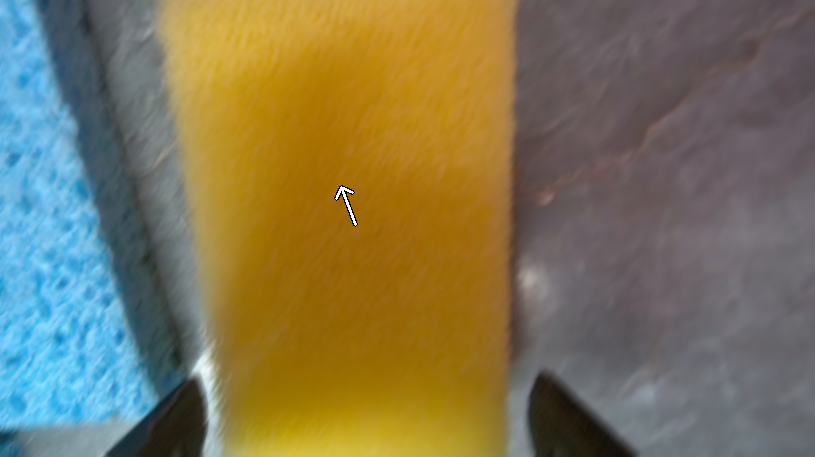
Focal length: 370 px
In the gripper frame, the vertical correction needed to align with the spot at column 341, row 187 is 1.9 inches up.
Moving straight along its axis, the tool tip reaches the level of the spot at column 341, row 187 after 0.6 inches.
